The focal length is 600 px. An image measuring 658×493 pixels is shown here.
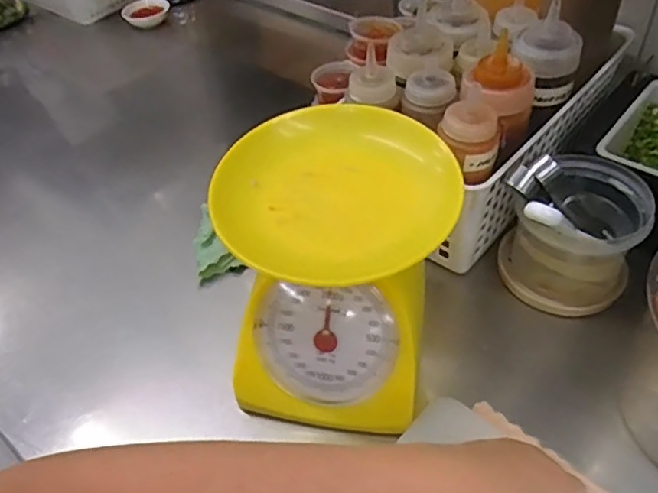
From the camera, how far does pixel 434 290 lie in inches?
22.32

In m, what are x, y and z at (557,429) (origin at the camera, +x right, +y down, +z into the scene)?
(0.196, 0.158, 0.520)

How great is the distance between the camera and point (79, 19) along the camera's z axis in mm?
999

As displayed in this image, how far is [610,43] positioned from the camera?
578 mm

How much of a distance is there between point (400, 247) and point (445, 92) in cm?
18.8

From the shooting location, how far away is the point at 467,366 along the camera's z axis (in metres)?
0.55

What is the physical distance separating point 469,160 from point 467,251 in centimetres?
9.6

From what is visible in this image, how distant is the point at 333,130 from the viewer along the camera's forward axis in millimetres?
429

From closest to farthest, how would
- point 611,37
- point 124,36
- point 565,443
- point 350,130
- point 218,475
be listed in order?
point 218,475, point 350,130, point 565,443, point 611,37, point 124,36

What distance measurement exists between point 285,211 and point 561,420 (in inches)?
12.05

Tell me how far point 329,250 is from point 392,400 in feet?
0.41

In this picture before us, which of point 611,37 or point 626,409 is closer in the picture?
point 626,409

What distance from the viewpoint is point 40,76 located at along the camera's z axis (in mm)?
1214

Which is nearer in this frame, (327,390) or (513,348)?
(327,390)

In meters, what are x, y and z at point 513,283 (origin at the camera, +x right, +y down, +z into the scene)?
(0.165, 0.033, 0.543)

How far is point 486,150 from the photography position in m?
0.47

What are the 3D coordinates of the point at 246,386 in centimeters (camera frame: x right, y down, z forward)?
(-6.3, 10.7, 46.0)

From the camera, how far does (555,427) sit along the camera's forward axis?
521 mm

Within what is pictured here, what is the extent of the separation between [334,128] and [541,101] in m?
0.21

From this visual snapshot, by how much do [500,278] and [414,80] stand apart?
0.19m

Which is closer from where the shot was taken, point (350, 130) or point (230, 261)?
point (350, 130)

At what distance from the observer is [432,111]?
502 millimetres

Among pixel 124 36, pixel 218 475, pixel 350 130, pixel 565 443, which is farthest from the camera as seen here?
pixel 124 36
